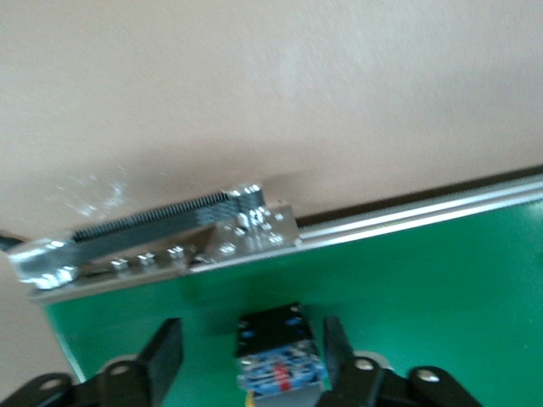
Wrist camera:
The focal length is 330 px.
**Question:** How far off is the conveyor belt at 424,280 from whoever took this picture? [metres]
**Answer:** 0.165 m

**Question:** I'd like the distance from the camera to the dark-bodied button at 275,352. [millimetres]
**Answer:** 142 mm

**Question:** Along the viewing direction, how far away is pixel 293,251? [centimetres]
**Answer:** 15.7 cm

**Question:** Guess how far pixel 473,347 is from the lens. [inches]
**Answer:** 7.0 in

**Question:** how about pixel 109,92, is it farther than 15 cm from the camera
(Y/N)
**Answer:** Y

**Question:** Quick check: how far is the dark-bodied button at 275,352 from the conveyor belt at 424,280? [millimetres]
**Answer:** 83 mm

